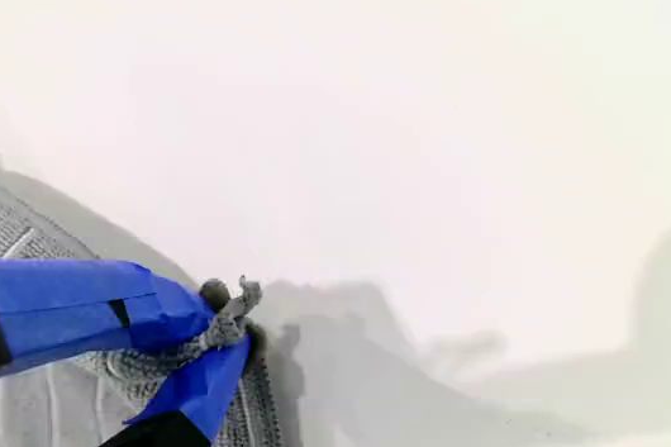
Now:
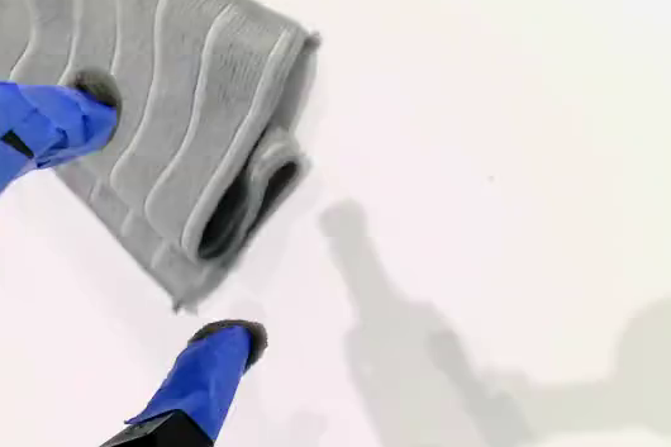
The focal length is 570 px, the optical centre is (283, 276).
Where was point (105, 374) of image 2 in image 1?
out of view
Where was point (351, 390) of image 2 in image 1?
out of view
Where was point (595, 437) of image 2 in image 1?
out of view
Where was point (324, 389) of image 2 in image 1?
out of view
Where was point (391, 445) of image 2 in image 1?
out of view
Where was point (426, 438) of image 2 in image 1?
out of view
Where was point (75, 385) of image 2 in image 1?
out of view
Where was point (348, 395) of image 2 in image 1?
out of view
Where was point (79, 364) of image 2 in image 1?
out of view
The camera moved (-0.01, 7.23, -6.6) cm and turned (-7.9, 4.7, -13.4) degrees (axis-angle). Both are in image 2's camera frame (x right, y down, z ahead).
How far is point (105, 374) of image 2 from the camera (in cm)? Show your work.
Match in image 1: out of view, so can't triangulate
Depth by eye ≈ 29.9 cm
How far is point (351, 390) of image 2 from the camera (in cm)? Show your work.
Match in image 1: out of view, so can't triangulate
Depth by eye ≈ 22.6 cm
